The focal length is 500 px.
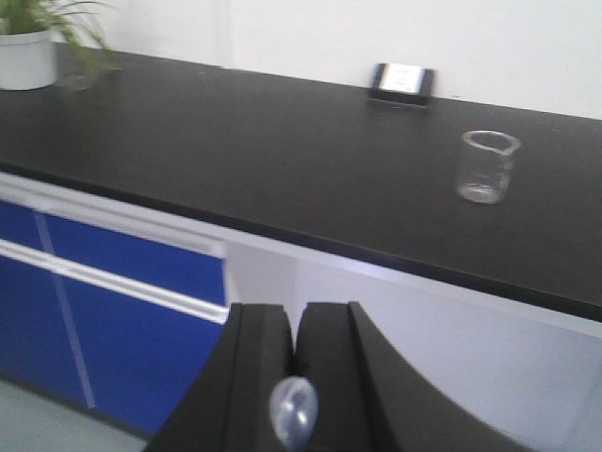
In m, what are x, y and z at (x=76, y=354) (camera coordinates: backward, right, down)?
(-1.118, -0.497, 0.284)

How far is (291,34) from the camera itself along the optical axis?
4.255 ft

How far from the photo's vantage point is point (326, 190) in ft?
2.63

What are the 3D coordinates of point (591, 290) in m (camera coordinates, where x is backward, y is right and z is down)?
(-0.608, 0.345, 0.076)

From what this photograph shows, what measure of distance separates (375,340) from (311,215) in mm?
634

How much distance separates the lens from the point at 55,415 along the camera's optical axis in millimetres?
1326

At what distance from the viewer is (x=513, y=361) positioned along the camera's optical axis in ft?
3.52

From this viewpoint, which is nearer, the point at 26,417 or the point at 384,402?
the point at 384,402

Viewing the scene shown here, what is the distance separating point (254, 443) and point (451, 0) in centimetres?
123.8

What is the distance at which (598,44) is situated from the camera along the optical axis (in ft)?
3.54

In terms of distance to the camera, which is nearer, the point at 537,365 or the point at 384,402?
the point at 384,402

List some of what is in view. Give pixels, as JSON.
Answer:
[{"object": "clear dropper", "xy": [292, 412]}]

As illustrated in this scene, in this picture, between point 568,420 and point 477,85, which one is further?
point 477,85

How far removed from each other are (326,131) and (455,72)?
0.41 metres

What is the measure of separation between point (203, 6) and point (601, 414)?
1.33 m

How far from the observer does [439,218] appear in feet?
2.42

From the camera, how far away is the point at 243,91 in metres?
1.23

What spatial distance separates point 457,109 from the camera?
3.809 feet
